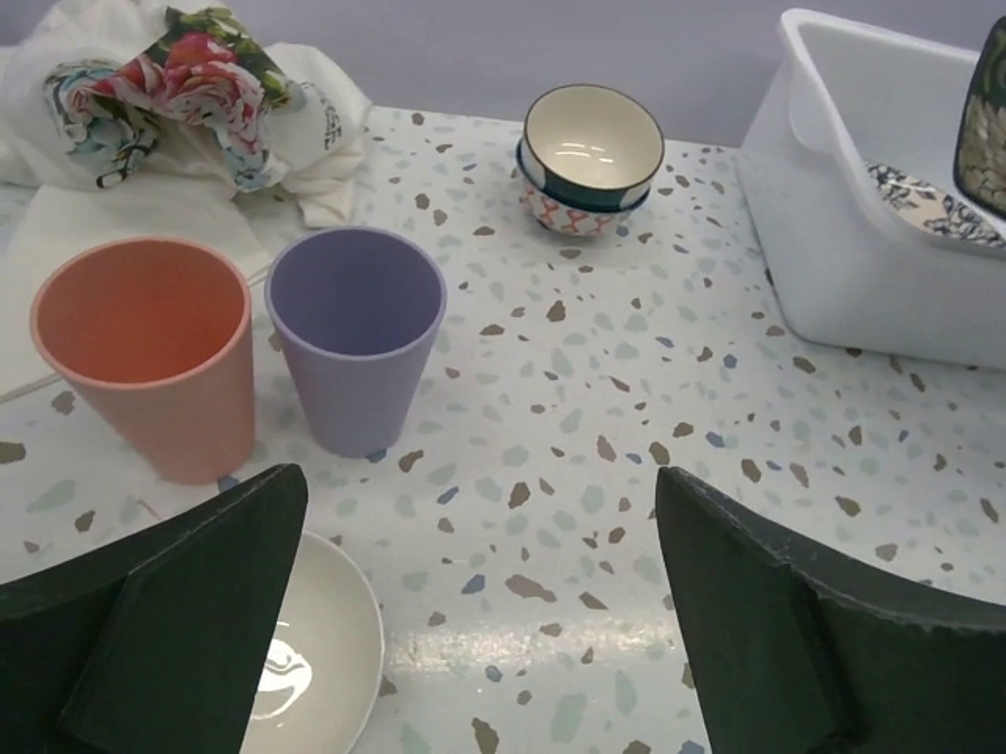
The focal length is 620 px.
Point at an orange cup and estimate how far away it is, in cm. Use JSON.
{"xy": [142, 321], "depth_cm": 31.5}
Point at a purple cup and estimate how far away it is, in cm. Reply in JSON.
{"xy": [354, 294], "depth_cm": 35.0}
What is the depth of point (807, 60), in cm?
50.9
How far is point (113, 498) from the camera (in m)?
0.342
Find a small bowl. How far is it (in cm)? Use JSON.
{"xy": [591, 140], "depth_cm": 52.1}
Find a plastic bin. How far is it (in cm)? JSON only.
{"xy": [860, 93], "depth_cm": 61.0}
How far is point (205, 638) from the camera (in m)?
0.098
